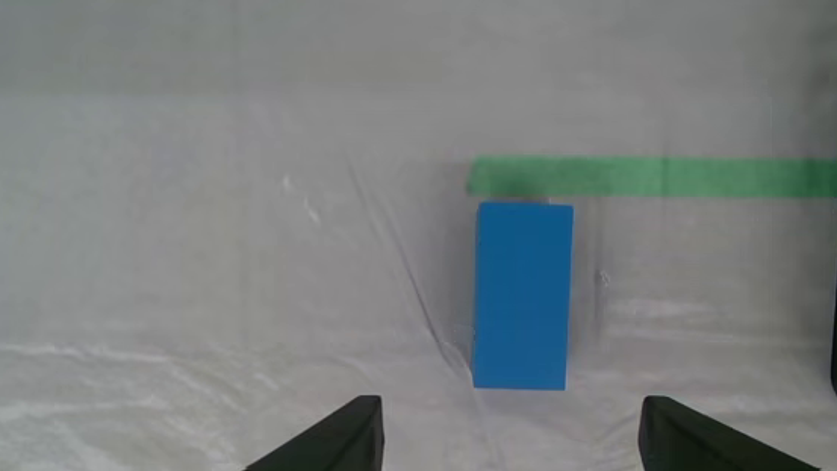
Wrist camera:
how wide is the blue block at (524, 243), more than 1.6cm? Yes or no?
Yes.

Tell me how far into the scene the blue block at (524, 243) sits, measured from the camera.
9.9in.

